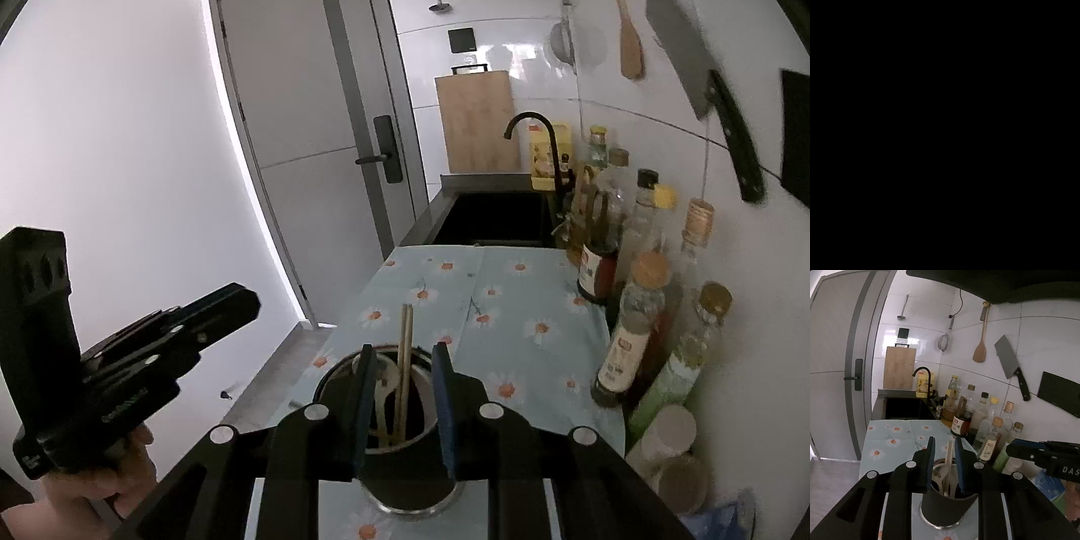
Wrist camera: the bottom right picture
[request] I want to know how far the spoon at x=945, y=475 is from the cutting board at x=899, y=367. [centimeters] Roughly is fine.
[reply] 97 centimeters
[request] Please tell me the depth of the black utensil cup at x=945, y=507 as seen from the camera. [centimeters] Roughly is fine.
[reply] 16 centimeters
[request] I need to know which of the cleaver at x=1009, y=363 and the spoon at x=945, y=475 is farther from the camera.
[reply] the cleaver
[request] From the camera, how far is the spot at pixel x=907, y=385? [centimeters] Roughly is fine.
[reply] 109 centimeters
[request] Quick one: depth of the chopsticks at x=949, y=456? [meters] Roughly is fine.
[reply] 0.24 meters
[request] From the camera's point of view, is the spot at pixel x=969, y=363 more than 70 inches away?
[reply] no
